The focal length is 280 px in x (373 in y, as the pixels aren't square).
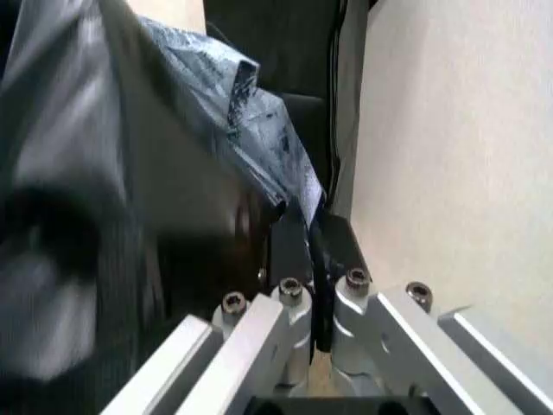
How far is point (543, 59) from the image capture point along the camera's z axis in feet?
0.75

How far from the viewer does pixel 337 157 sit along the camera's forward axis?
27.3 centimetres

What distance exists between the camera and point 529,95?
242 millimetres

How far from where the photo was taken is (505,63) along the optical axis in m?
0.24

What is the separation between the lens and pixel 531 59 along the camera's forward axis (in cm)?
23.3
